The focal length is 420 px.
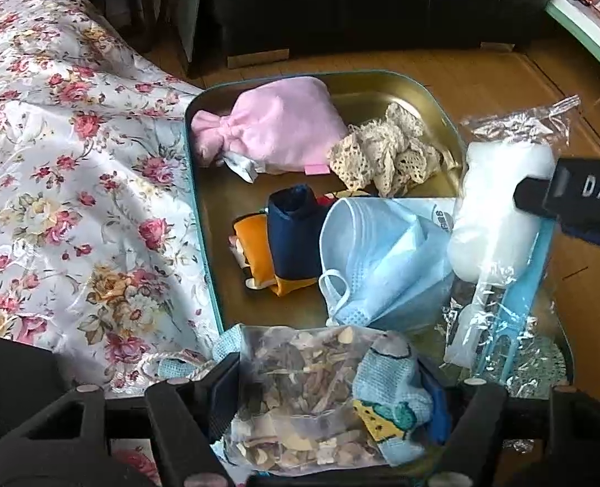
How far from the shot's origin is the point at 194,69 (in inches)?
34.99

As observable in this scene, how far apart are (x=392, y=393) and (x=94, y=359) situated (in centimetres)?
16.1

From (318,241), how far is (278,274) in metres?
0.026

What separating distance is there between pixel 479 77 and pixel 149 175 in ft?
3.336

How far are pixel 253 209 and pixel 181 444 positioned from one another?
0.220 m

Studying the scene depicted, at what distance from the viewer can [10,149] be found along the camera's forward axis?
0.264 m

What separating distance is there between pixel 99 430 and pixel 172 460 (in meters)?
0.020

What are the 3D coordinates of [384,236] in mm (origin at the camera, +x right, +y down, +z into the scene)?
(39, -3, 189)

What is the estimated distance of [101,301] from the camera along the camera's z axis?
0.214 metres

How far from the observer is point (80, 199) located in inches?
9.89

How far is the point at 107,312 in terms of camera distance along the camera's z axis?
20.9cm

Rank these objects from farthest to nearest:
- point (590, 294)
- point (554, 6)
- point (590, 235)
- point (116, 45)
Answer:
point (554, 6) → point (590, 294) → point (116, 45) → point (590, 235)

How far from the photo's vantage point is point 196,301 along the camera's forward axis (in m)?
0.241

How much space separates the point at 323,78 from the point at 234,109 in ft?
0.271

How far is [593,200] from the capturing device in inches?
3.54

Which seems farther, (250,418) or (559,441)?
(250,418)

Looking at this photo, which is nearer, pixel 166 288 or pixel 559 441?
pixel 559 441

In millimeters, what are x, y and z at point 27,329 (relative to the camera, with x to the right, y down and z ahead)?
(-156, 46, 196)

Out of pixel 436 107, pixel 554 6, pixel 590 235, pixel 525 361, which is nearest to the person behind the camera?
pixel 590 235

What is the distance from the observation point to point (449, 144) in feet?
0.990

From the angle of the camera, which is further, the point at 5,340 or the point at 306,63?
the point at 306,63

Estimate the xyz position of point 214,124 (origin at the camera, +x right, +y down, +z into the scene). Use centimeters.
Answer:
(-6.0, -8.2, 27.4)

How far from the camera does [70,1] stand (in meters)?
0.410
